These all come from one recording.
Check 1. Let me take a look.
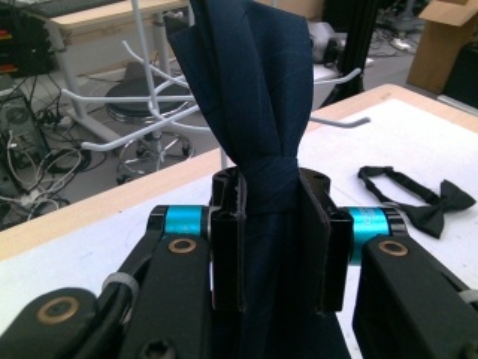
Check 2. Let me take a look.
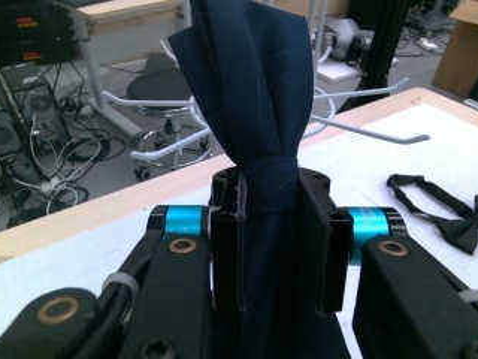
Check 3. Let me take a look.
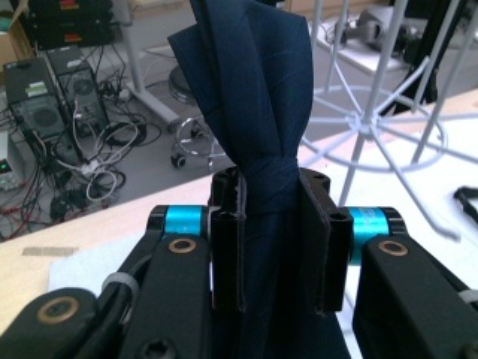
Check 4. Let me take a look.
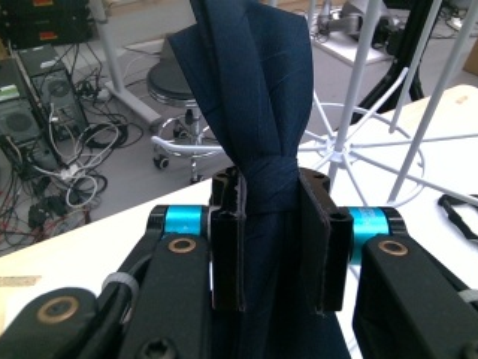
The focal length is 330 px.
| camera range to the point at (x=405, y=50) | 135 cm |
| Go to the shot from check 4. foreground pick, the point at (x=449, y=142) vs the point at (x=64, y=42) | The point at (x=449, y=142) |
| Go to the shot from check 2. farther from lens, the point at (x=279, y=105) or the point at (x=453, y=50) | The point at (x=453, y=50) |
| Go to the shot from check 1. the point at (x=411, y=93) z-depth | 74 cm |
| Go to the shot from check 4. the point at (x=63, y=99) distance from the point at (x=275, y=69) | 159 cm |
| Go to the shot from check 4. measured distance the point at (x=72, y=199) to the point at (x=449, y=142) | 127 cm |
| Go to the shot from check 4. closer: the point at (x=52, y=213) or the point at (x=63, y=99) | The point at (x=52, y=213) |
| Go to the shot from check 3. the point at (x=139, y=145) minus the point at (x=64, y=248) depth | 118 cm |
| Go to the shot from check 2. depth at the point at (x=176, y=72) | 129 cm |
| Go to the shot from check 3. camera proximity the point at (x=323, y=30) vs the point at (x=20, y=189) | The point at (x=20, y=189) |
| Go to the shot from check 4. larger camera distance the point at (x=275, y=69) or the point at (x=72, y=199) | The point at (x=72, y=199) |
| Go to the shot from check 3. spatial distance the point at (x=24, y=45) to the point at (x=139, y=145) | 119 cm |
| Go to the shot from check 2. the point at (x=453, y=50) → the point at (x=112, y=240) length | 239 cm |
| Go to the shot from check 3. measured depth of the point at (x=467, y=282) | 36 cm |
